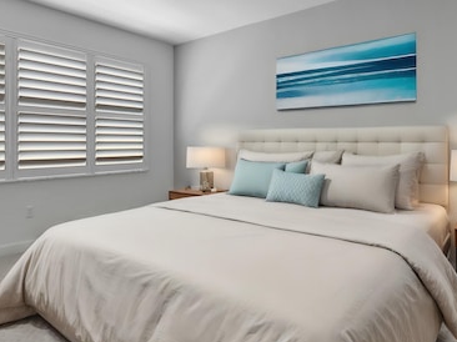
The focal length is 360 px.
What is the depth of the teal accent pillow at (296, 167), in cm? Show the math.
Endpoints: (284, 166), (308, 166)
Physical span ~ 21.4 cm
Span in pixels = 308 - 284 = 24 px
Depth = focal length * physical span / span in pixels = 360 * 21.4 / 24 = 321.0 cm
